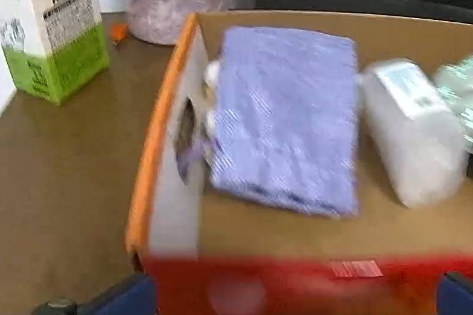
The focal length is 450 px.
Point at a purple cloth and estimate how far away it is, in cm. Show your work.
Location: (287, 83)
Opposite edges: (215, 116), (357, 125)
Apparent span = sqrt((357 - 215)**2 + (125 - 116)**2) = 142 px
Actual span ~ 9.3 cm
Distance = focal length * actual span / apparent span = 450 * 9.3 / 142 = 29.5 cm
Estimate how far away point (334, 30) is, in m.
0.348
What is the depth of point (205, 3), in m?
0.412
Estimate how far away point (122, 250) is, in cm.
25.6
